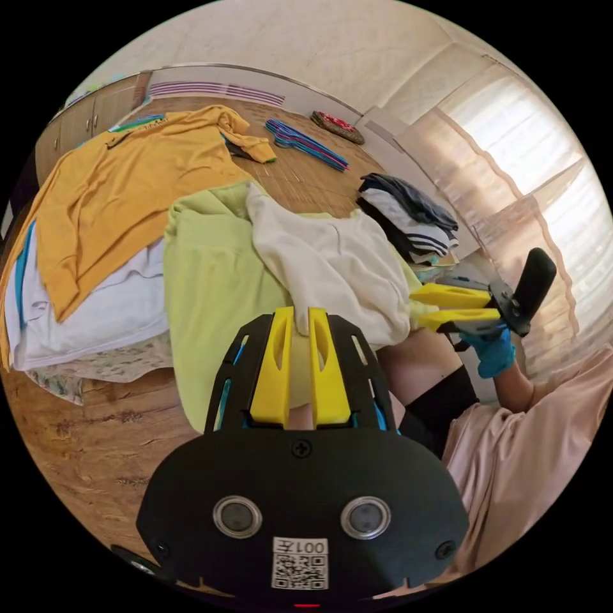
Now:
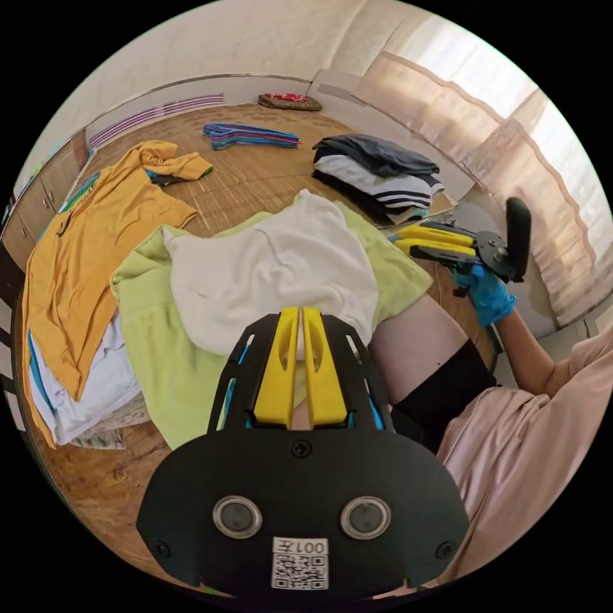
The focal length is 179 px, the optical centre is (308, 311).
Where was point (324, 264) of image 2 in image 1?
[373, 271]
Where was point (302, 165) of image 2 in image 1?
[347, 188]
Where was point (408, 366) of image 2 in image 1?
[417, 375]
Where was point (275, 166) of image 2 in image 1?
[328, 181]
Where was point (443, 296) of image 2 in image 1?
hidden
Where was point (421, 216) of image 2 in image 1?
[431, 263]
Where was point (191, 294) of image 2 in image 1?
[272, 250]
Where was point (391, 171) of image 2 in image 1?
[425, 218]
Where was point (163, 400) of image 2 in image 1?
[200, 349]
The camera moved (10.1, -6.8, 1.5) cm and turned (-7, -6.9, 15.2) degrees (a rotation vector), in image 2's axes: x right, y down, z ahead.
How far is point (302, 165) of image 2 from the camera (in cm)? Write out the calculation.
Same point in image 1: (347, 188)
Lens distortion: too large to triangulate
Estimated depth ≈ 49.2 cm
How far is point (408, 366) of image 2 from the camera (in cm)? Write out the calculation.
Same point in image 1: (417, 375)
Lens distortion: too large to triangulate
Estimated depth ≈ 26.2 cm
